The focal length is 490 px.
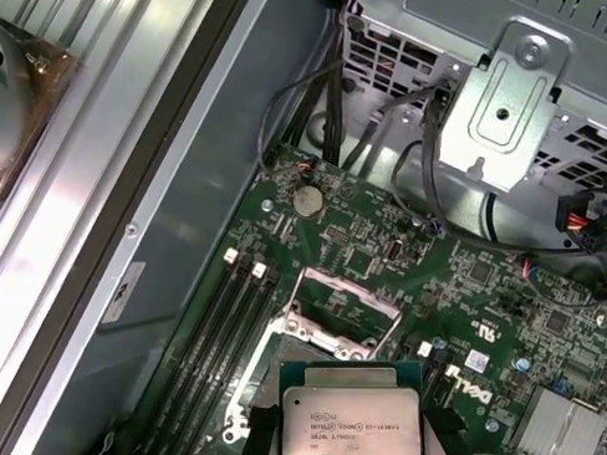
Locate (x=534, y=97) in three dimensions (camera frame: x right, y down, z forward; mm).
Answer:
(118, -66, 246)

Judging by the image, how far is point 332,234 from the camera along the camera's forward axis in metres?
0.328

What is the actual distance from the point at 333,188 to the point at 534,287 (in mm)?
146

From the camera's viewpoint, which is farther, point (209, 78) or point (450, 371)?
point (450, 371)

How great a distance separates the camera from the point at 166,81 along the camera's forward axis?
0.369m

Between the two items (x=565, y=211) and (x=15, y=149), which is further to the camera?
(x=15, y=149)

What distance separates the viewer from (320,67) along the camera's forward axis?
349 millimetres

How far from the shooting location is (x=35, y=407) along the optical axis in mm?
179

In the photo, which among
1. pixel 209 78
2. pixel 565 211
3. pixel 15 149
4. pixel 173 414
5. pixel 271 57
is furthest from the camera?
pixel 15 149

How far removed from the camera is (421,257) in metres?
0.322

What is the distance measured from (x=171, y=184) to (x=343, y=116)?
0.194m

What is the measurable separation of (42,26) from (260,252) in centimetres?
24.9

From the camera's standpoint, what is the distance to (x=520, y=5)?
0.251m

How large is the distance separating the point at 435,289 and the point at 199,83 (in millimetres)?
206

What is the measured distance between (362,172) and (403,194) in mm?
33

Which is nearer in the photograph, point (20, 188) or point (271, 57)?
point (271, 57)

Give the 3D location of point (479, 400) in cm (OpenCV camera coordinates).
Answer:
(11.4, 11.2, 31.1)

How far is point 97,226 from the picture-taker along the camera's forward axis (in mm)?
185

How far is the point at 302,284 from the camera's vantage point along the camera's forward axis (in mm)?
326

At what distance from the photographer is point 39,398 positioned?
7.05 inches

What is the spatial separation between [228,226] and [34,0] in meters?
0.243

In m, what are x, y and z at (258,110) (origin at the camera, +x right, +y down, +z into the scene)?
(-0.025, -0.066, 0.277)

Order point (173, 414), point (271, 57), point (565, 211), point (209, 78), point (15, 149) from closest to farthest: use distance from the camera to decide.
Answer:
point (209, 78)
point (271, 57)
point (565, 211)
point (173, 414)
point (15, 149)
